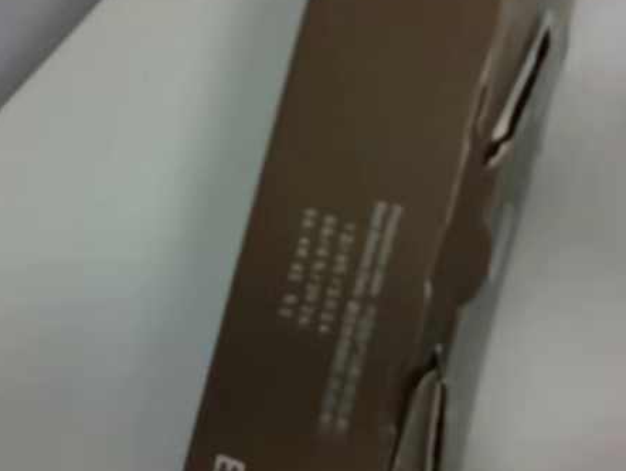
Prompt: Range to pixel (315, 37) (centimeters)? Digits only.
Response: 12.1

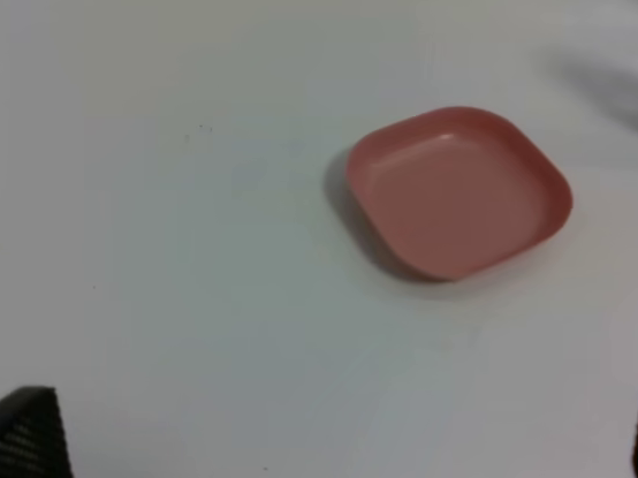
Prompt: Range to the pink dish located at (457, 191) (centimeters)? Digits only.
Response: 48.3

